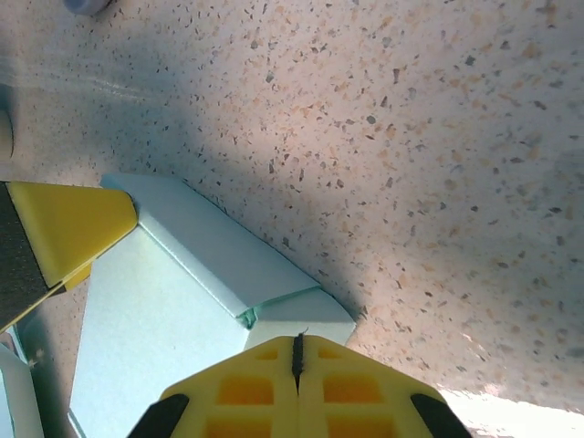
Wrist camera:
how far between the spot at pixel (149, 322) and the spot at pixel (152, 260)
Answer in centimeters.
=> 2.5 centimeters.
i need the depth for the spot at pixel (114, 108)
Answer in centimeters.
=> 23.1 centimeters.
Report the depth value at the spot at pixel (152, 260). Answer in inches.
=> 5.2 inches.
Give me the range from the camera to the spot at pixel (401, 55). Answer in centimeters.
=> 11.2 centimeters.
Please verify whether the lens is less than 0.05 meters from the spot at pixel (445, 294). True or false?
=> False.
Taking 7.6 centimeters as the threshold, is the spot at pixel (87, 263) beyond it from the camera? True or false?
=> True.
